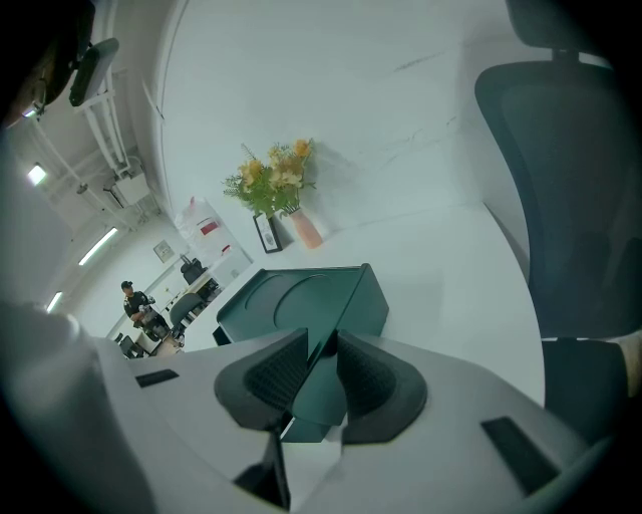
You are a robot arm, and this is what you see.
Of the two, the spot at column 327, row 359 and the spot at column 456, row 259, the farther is the spot at column 456, row 259.
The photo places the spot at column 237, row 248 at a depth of 1109 millimetres.
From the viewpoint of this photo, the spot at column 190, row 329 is 480 millimetres away.
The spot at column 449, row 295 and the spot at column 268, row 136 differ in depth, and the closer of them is the spot at column 449, row 295.
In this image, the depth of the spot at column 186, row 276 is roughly 2587 millimetres.
